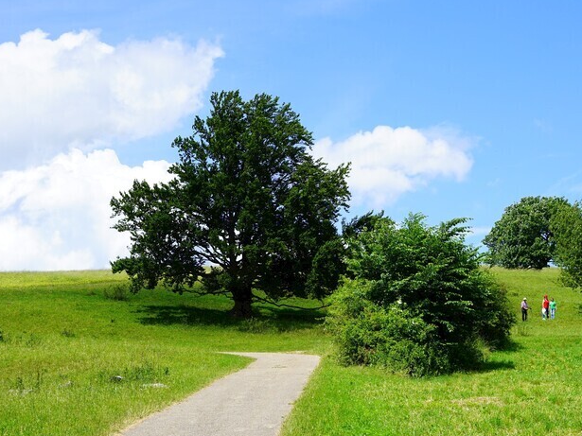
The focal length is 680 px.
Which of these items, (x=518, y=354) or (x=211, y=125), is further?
(x=211, y=125)

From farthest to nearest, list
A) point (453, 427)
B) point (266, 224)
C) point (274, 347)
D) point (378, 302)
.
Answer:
point (266, 224)
point (274, 347)
point (378, 302)
point (453, 427)

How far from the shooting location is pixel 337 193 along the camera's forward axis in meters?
59.5

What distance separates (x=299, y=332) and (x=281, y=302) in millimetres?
17700

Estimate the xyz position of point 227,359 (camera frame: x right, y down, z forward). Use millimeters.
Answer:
(-3082, 6919, 33401)

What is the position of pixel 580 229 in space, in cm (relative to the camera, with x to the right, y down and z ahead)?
(2749, 108, 6400)

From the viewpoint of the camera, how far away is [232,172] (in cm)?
6033

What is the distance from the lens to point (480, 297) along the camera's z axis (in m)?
28.6

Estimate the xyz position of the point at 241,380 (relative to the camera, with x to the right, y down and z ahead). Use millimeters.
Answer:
(-1784, 5920, 24915)

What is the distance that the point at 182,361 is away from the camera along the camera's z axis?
31.7 metres

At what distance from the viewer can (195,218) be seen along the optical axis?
59733 mm

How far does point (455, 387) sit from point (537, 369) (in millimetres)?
6690

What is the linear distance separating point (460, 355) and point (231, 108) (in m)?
39.2

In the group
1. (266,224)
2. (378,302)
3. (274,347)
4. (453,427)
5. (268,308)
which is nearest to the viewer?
(453,427)

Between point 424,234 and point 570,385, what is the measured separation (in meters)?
9.12

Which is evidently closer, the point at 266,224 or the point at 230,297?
the point at 266,224

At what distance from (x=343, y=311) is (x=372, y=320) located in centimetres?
227

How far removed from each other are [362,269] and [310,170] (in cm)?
2988

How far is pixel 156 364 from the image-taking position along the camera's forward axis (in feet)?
96.9

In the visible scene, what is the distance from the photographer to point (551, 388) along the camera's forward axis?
21.1 meters

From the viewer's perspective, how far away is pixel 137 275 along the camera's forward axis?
197 feet

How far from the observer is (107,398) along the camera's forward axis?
19694mm

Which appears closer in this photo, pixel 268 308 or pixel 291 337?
pixel 291 337
